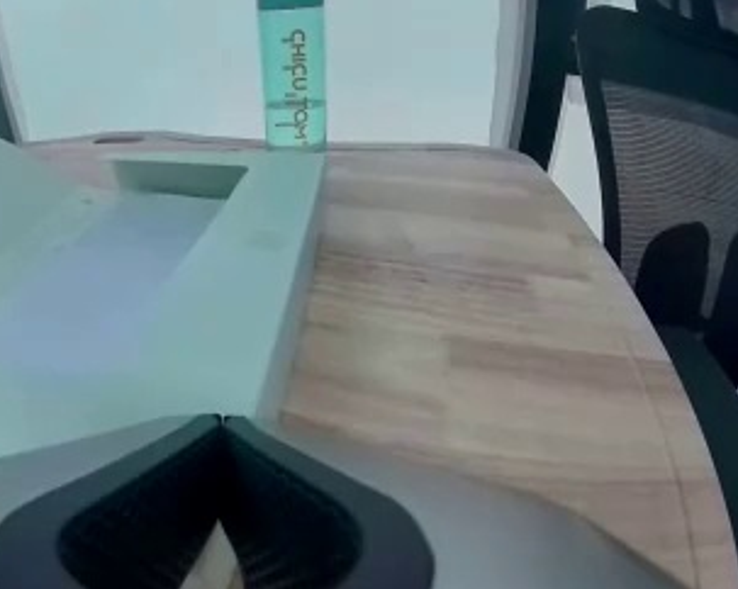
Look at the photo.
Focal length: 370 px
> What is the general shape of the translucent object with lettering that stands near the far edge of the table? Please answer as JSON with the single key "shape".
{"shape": "cylindrical"}
> camera to point 327,307 distance pls
No need to be exact.
0.25 m
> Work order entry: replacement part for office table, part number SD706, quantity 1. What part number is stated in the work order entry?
The part number stated in the work order entry is SD706.
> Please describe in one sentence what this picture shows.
The picture shows a wood-grain table holding a pale open tray-like container and a translucent bottle with lettering on it, with a dark mesh-backed chair to the right and the dark fingers of a gripper in the foreground.
> Checking: how far is point 293,166 from my camera right now? No need to be exact.
0.29 m
> depth from camera for the bottle at 288,71
No need to be exact.
0.35 m
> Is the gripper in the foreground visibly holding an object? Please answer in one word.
No
